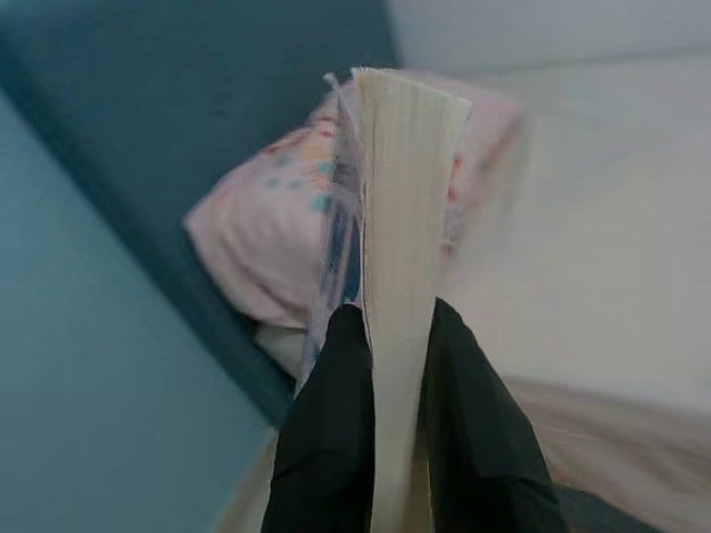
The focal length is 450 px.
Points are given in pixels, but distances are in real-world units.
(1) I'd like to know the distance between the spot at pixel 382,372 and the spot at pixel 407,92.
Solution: Around 4.9 centimeters.
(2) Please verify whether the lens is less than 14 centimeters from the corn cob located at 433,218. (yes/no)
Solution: Not found.
